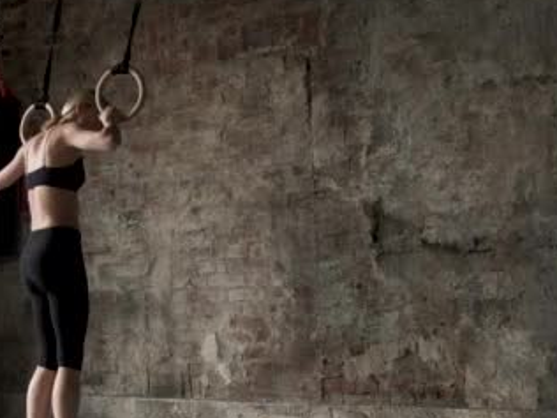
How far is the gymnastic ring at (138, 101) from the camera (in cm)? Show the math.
Edge pixels: (128, 69), (128, 120)
Physical size: about 21.0 cm
Apparent size = 120 - 69 = 51 px
Focal length: about 1050 px
Depth = focal length * physical size / apparent size = 1050 * 21.0 / 51 = 432.4 cm
